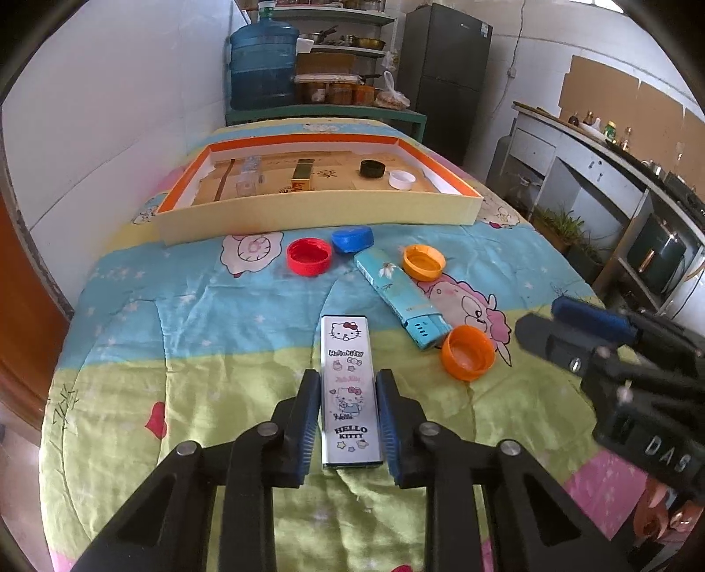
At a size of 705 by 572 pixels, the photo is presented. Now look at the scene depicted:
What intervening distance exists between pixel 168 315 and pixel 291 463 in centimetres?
13.1

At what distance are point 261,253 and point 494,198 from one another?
32.8cm

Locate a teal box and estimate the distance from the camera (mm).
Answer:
[399,293], 162 mm

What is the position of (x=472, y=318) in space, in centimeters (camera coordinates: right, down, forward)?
(8.2, 0.7, 16.6)

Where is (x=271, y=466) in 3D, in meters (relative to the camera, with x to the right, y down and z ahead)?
(-0.022, 0.046, 0.066)

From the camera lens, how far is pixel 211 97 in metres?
0.54

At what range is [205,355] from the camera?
13.0 cm

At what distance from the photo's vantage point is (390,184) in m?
0.29

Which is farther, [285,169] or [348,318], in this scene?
[285,169]

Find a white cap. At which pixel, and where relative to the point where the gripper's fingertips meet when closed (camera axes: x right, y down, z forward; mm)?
(402,180), offset (64, -186, 162)

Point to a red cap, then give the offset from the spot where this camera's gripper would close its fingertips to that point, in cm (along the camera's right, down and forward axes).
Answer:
(309, 255), offset (-2.8, -7.2, 5.9)

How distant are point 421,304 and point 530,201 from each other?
1.57m

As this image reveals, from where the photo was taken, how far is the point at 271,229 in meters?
0.21

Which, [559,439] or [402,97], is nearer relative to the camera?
[559,439]

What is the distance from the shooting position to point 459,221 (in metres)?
0.25

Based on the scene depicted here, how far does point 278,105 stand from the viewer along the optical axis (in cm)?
79.1

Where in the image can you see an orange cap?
[468, 352]

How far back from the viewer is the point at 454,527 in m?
0.04

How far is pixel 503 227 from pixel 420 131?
96.3 centimetres

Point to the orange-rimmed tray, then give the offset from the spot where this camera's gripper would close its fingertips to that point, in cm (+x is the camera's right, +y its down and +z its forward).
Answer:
[317, 218], offset (-2.5, -10.7, 8.0)

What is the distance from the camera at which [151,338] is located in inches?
5.17

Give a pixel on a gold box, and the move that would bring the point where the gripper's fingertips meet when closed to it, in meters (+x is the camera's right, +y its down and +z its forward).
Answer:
(302, 175), offset (-0.047, -0.167, 0.116)

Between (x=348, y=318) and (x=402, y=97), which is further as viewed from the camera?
(x=402, y=97)
